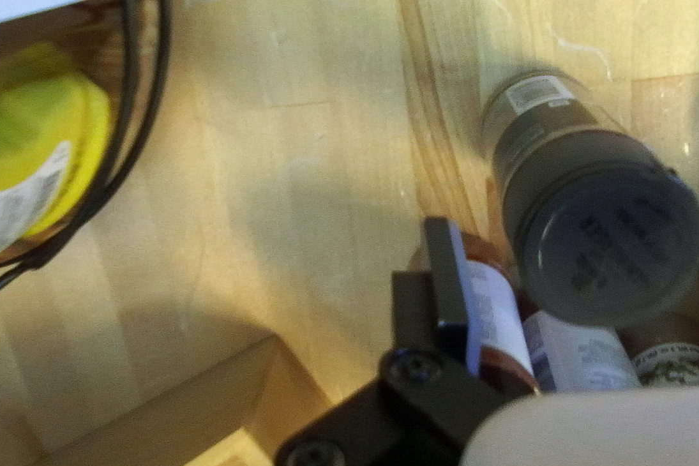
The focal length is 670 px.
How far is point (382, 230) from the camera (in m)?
0.28
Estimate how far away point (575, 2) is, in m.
0.24
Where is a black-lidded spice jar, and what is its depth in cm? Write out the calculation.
Pixel: (601, 211)
Edge pixels: (519, 269), (639, 141)
Span in the image = √((639 − 519)² + (269 − 141)²) = 175 px
True span ≈ 4.1 cm
Depth = focal length × true span / span in the image = 670 × 4.1 / 175 = 15.7 cm
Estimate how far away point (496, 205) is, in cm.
27.3
